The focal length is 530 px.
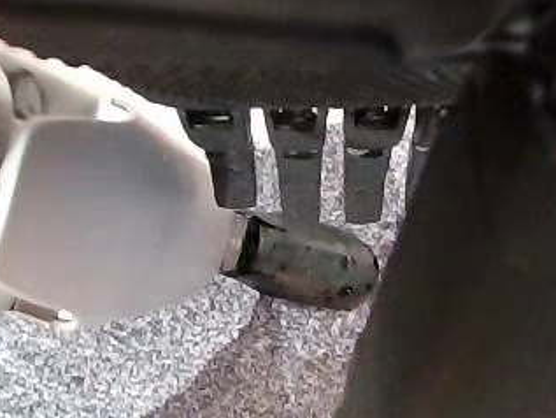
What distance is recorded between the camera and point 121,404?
43.6 centimetres

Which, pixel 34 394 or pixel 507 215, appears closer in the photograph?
pixel 507 215

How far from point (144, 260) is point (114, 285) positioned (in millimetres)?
12

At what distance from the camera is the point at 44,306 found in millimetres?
128

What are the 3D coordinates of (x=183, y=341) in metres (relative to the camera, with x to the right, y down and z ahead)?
(-0.077, 0.111, 0.441)

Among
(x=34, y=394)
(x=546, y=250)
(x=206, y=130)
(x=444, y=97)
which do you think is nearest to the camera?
(x=546, y=250)

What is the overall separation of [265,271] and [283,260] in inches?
0.63

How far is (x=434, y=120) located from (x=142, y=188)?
0.08 m

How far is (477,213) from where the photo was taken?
2.15 inches

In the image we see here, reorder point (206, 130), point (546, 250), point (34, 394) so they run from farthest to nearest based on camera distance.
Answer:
1. point (34, 394)
2. point (206, 130)
3. point (546, 250)

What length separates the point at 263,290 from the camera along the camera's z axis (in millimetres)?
419

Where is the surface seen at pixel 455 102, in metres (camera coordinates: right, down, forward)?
(0.022, -0.013, 0.066)

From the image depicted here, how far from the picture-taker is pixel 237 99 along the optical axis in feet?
0.28

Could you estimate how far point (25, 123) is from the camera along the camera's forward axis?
11.4cm

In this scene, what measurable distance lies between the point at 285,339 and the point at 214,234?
0.26 metres

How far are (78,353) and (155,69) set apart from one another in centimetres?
41.6

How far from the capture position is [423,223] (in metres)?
0.06

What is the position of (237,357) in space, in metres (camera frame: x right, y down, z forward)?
(-0.032, 0.125, 0.440)

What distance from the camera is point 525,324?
5.2 cm

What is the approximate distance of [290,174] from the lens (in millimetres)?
155

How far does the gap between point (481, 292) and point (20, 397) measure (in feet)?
1.54

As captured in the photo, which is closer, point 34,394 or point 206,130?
point 206,130
